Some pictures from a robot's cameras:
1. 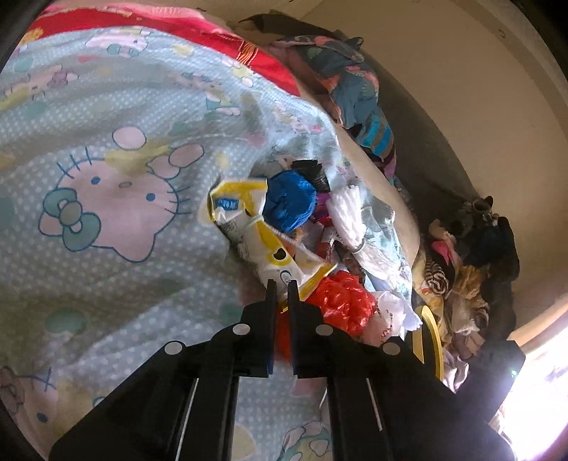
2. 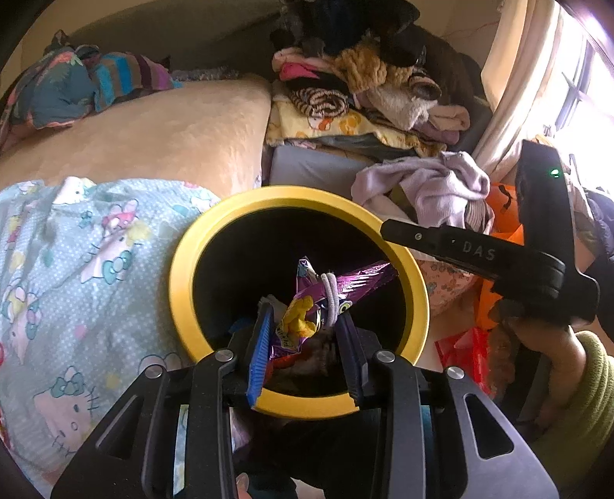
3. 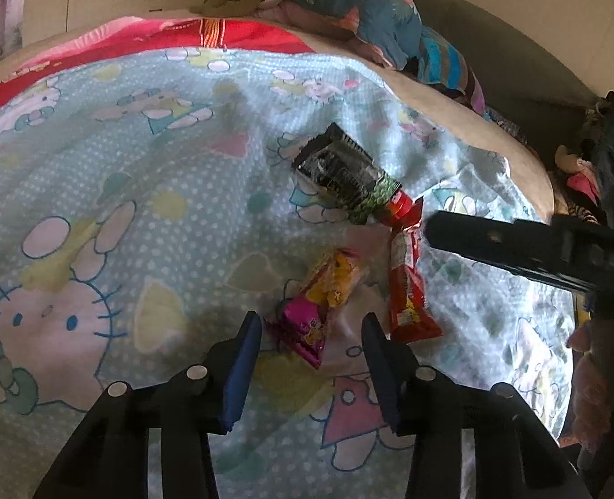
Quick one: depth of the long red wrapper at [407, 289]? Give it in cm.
15 centimeters

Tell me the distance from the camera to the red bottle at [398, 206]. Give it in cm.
21 centimeters

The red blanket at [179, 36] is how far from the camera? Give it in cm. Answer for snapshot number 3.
35 centimeters

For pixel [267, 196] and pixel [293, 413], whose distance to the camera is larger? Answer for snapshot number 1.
pixel [267, 196]

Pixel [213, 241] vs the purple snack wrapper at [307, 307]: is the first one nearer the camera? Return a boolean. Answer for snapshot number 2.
false

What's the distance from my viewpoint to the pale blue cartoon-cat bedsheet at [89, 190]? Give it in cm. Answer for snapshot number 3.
14 centimeters

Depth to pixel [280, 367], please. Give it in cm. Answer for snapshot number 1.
13 centimeters

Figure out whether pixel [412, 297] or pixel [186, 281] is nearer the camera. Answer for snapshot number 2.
pixel [186, 281]

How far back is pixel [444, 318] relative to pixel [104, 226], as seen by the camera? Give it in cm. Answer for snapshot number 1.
84 centimeters

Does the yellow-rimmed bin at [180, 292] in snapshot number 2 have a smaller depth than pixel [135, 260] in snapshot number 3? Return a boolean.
false

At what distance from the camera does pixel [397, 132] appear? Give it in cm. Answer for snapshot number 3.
32 centimeters

